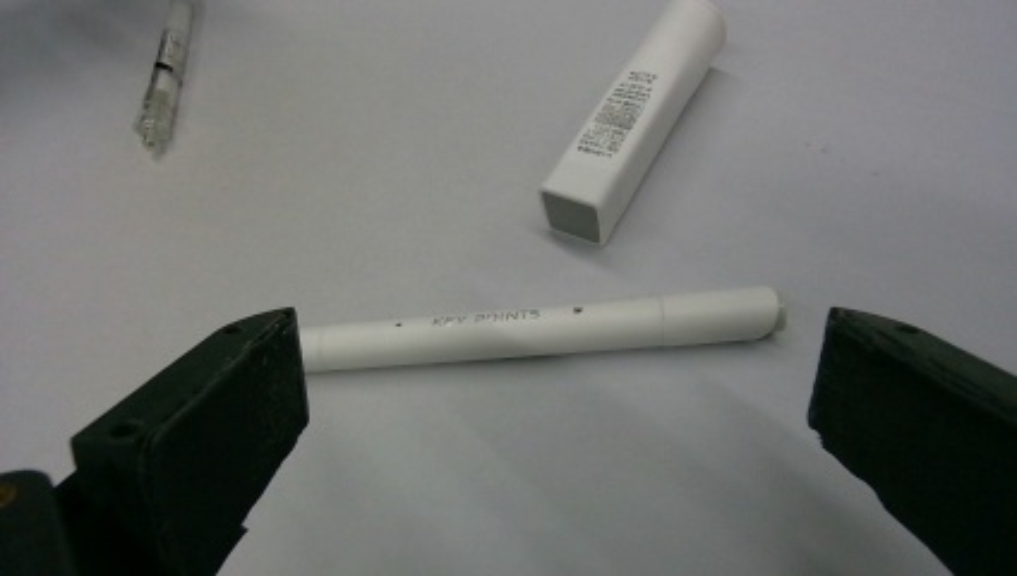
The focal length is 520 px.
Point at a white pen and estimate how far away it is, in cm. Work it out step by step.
Location: (538, 327)
Edges: (541, 310), (545, 356)
Span in the image = √((545 - 541)² + (356 - 310)²) = 46 px
Real span ≈ 1.2 cm
Distance from the camera = focal length × real span / span in the image = 520 × 1.2 / 46 = 13.6 cm
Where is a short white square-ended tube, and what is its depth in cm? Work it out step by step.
Location: (636, 114)
Edges: (602, 97), (668, 136)
Span in the image = √((668 - 602)² + (136 - 97)²) = 77 px
Real span ≈ 2.3 cm
Distance from the camera = focal length × real span / span in the image = 520 × 2.3 / 77 = 15.5 cm
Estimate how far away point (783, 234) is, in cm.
14.3
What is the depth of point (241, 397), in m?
0.07
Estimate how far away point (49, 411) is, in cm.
16.4
